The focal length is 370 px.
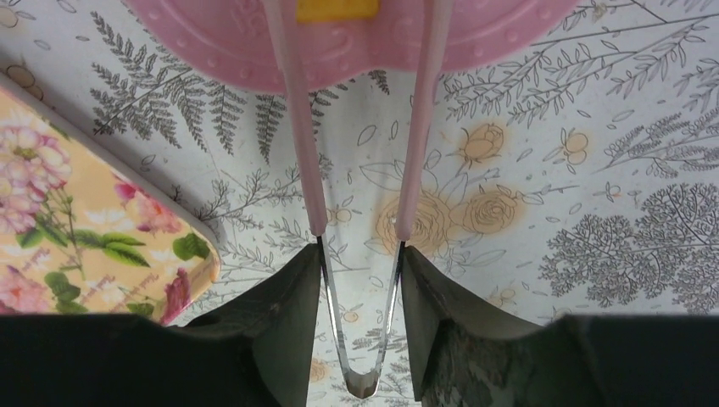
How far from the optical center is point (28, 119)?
16.8 centimetres

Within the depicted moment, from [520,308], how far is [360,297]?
100mm

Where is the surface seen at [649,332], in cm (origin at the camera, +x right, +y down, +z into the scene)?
(2.6, 1.1, 3.3)

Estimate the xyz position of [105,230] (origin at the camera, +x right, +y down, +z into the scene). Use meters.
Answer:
(-0.141, 0.012, 0.198)

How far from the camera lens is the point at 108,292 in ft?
0.726

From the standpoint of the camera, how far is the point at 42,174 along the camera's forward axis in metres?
0.181

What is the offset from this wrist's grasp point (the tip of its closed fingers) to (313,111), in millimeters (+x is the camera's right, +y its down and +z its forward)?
(-22, -62, 19)

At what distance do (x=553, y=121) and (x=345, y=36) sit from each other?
10.4cm

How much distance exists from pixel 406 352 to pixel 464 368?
8.25 inches

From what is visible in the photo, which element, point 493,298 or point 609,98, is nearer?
point 609,98

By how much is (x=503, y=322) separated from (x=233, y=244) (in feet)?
0.555

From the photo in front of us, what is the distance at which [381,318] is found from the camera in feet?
0.770

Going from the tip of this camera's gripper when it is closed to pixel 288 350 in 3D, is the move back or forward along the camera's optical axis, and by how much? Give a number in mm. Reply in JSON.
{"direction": "back", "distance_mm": 66}

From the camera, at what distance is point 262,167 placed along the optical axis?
7.19 inches

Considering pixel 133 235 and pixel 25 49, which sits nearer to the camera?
pixel 25 49

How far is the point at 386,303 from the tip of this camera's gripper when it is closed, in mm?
89

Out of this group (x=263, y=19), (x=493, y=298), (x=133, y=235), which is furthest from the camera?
(x=493, y=298)

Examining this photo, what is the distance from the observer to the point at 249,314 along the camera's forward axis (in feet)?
0.253

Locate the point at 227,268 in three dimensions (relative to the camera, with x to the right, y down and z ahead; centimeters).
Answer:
(-8.0, 3.6, 21.6)

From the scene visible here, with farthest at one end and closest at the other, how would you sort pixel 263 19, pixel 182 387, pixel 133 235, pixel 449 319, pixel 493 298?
1. pixel 493 298
2. pixel 133 235
3. pixel 263 19
4. pixel 449 319
5. pixel 182 387

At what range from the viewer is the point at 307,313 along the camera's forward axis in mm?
109

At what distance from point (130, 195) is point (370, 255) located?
0.130 metres

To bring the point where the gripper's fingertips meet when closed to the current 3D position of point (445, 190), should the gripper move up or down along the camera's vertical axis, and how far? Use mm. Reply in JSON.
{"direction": "up", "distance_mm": 27}

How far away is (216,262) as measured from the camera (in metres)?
0.193

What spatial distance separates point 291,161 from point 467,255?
11.0cm

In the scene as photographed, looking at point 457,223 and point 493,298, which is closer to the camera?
point 457,223

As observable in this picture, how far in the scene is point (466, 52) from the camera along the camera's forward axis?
4.93 inches
